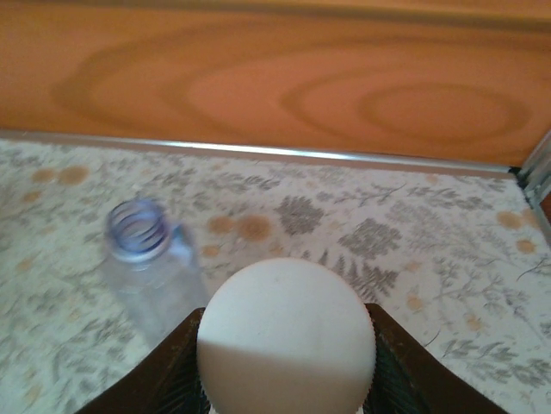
> Tell me how far into the scene the surface at column 67, row 296 sits, measured from the camera. Answer in mm. Leave out the unit.
337
> Tell me how far into the scene the surface at column 312, row 120 sits, measured from the camera. Answer in mm. Leave out the unit.
482
> Tell me how far into the scene the surface at column 528, row 228 sits, measured from the camera. Answer in mm. Leave out the unit.
408
> Tell me how far into the scene the surface at column 346, row 373 sits, measured from the camera. Answer in mm. Leave out the unit.
71
> Tell me how far into the scene the surface at column 303, row 366 sits, measured from the camera. Answer in mm. Leave out the unit.
68
